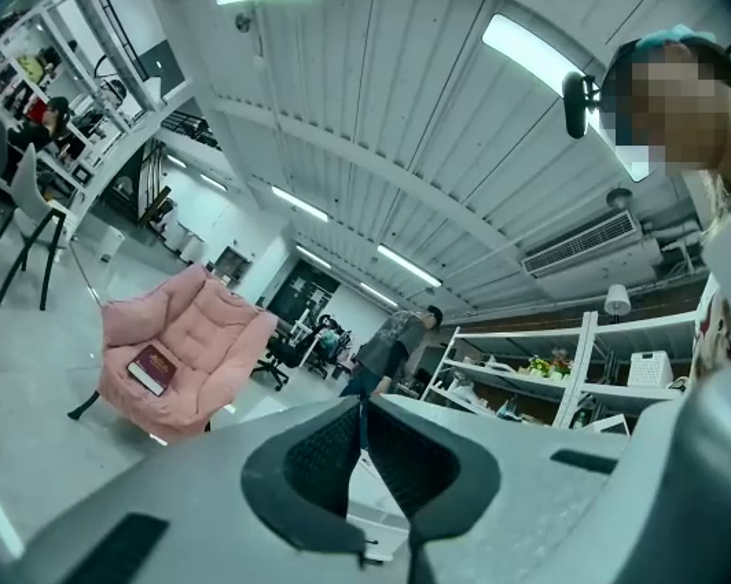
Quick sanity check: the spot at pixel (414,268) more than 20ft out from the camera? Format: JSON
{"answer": false}
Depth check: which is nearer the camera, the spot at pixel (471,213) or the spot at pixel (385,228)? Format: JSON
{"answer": "spot at pixel (471,213)"}
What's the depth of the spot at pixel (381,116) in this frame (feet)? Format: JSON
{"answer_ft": 5.7}
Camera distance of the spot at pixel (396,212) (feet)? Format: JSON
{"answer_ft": 9.9}
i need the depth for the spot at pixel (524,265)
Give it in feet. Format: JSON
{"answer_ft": 6.8}
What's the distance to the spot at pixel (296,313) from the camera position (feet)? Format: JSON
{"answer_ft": 15.9}
